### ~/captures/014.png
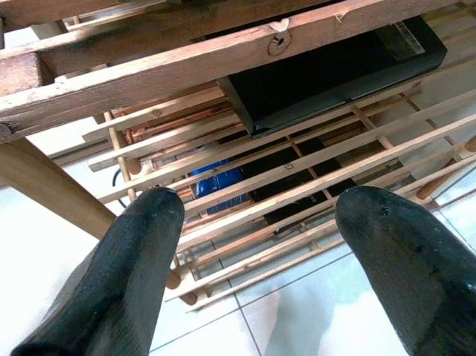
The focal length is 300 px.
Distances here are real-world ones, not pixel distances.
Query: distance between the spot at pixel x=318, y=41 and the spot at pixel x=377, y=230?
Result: 98 millimeters
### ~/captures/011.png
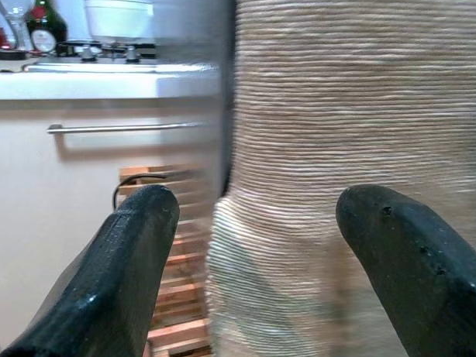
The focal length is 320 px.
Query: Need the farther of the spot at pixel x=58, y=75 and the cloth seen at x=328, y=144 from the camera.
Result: the spot at pixel x=58, y=75
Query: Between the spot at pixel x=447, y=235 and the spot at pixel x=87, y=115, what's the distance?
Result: 540 millimeters
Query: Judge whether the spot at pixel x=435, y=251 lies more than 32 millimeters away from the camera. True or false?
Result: true
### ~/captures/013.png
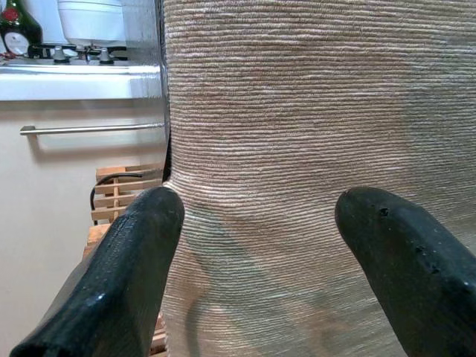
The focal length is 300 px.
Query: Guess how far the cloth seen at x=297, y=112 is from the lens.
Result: 105 millimeters
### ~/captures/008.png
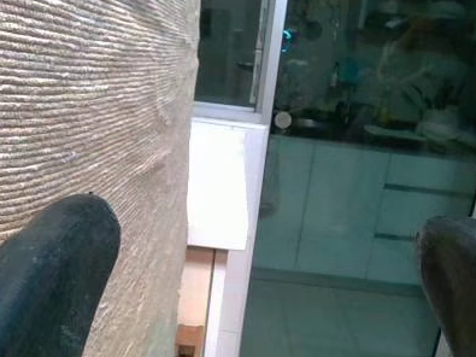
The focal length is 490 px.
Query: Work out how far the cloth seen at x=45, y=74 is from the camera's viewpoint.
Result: 97 millimeters
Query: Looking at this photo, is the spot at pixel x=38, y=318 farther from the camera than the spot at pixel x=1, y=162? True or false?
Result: false
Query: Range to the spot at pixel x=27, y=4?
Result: 88 millimeters
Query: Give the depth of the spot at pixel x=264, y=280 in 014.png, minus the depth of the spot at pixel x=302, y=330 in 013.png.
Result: 517 millimeters
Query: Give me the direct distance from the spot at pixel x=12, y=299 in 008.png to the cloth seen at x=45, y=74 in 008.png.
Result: 51 millimeters
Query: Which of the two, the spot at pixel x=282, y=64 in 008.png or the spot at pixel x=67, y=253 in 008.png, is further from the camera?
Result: the spot at pixel x=282, y=64 in 008.png
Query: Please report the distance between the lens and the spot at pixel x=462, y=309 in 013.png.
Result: 55 millimeters
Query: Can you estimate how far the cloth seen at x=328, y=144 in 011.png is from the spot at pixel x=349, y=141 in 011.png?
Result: 7 millimeters
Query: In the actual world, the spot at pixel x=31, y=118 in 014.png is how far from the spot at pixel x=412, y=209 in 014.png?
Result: 128 millimeters
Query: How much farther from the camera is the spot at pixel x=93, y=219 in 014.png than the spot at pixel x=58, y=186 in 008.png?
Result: 99 millimeters
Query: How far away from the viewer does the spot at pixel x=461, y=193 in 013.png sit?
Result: 147 millimeters
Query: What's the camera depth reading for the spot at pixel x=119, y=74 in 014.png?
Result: 112 millimeters
